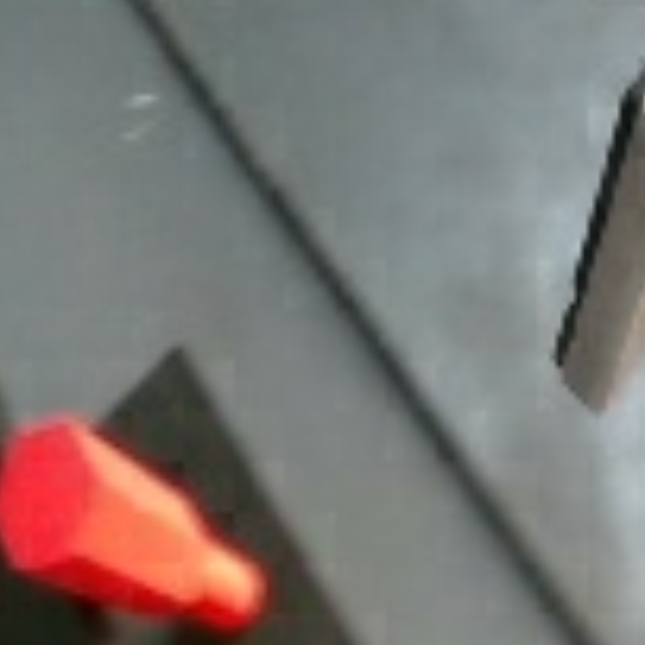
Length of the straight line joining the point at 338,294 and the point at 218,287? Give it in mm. 70 mm
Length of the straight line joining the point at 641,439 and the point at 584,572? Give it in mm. 50 mm
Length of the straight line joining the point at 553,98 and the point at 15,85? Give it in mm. 247 mm
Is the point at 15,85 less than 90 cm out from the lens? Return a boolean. true
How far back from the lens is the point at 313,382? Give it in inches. 16.0 in
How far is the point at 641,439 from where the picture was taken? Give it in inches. 16.2 in
